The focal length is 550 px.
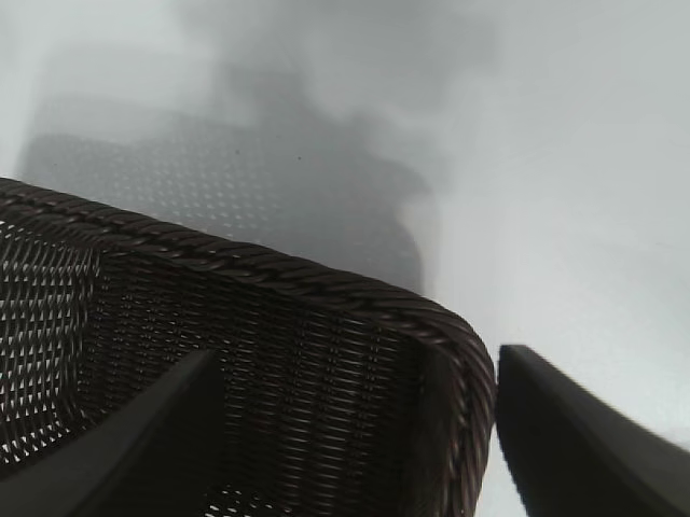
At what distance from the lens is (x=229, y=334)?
0.33m

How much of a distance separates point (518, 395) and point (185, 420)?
0.06 metres

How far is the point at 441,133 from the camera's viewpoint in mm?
308

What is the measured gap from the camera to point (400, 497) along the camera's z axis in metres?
0.30

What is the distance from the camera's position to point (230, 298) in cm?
32.8

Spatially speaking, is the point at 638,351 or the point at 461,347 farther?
the point at 638,351

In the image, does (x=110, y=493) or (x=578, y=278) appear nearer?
(x=110, y=493)

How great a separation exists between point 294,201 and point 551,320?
0.512 feet

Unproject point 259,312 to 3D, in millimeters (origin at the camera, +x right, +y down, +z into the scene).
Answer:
(-53, 38, 324)

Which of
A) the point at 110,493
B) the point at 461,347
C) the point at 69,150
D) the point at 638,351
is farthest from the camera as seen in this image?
the point at 69,150

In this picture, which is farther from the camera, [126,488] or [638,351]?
[638,351]

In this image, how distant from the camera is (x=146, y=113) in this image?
353 mm

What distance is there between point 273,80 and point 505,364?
263 millimetres

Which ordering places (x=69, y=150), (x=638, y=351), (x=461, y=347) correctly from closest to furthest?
(x=461, y=347) < (x=638, y=351) < (x=69, y=150)

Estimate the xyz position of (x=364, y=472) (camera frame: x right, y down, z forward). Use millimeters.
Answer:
(8, 123, 307)

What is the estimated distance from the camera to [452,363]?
0.20 meters

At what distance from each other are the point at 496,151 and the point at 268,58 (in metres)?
0.15

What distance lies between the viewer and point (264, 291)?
1.058 feet

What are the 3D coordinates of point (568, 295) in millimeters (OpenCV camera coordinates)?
(113, 24, 289)

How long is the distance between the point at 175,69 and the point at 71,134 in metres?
0.08

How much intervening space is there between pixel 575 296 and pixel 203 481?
231 mm

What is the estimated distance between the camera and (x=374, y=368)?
0.31 metres

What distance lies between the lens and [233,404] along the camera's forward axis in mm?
326
